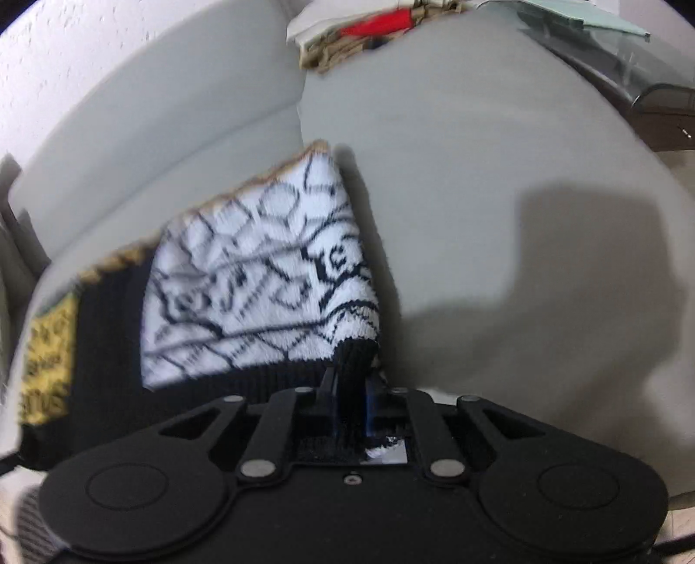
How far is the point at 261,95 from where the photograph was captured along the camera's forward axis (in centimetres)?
44.1

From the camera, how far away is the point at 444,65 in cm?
26.1

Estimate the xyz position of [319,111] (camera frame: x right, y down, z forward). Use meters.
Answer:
(-0.047, -0.249, 0.376)

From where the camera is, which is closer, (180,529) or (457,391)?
(180,529)

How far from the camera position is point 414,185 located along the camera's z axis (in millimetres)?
230

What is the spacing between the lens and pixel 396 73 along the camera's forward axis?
0.970 ft

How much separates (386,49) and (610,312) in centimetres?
39.1

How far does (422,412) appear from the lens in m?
0.08

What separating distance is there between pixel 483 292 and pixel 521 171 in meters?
0.09

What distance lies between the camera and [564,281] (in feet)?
0.49

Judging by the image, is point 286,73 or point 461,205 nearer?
point 461,205

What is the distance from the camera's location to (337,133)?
32.5cm

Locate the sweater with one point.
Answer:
(256, 282)

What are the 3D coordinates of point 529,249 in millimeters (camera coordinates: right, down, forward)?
(100, -29, 165)

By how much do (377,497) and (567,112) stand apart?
11.24 inches

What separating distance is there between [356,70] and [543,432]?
440mm

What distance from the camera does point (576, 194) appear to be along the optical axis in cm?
16.2
